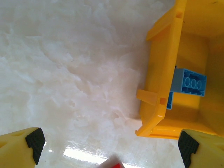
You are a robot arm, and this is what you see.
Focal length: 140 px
Say whether the arm needs to shift left or right to align with the orange bin at (x=158, y=67).
=> To reach the orange bin at (x=158, y=67), the hand has to go right.
